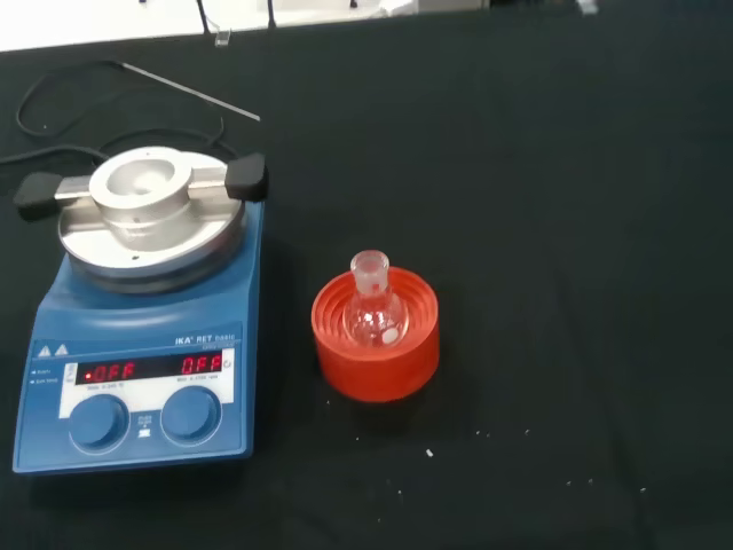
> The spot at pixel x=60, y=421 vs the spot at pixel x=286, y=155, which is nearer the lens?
The spot at pixel x=60, y=421
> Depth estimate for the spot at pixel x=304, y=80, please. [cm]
86.0 centimeters
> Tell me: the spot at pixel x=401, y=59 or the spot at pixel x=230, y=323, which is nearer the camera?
The spot at pixel x=230, y=323
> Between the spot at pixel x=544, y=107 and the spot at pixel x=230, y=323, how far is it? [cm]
46.2 centimeters
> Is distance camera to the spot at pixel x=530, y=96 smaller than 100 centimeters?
Yep
